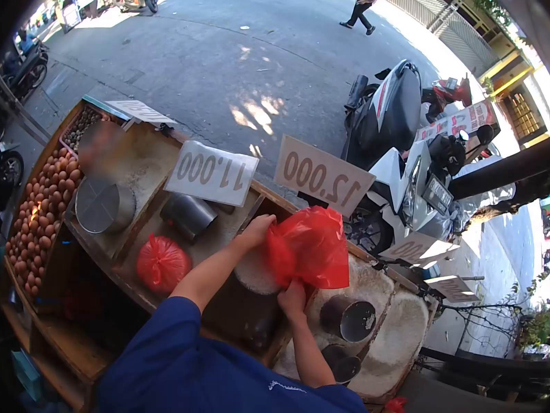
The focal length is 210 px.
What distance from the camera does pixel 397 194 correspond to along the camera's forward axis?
3.071ft

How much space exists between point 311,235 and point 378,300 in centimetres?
37.6

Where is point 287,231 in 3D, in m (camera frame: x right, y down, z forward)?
(0.036, 0.071, 0.606)

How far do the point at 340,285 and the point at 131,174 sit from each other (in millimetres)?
821

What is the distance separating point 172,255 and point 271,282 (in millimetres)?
303

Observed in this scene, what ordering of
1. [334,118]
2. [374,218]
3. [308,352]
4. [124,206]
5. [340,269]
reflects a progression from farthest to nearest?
[334,118], [374,218], [124,206], [340,269], [308,352]

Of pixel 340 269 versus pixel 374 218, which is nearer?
pixel 340 269

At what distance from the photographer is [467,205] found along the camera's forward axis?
1.107 metres

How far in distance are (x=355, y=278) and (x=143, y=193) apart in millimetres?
809

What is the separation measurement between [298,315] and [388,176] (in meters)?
0.838

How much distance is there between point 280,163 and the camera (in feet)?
1.699

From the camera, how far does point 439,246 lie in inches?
17.71

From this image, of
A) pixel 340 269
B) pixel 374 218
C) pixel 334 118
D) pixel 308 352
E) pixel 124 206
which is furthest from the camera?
pixel 334 118

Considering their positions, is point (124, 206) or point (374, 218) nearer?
point (124, 206)

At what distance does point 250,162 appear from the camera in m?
0.518

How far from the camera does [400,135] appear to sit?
117.1 centimetres

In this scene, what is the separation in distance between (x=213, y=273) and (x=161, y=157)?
0.550 m

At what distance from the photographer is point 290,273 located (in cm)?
60.6

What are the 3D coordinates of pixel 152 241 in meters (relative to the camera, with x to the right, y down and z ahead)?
(-0.365, 0.100, 0.545)

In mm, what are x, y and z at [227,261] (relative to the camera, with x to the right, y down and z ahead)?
(-104, 120, 442)

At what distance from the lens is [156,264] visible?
1.727 ft

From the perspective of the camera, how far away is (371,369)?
1.883 feet

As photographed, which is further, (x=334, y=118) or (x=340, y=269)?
(x=334, y=118)
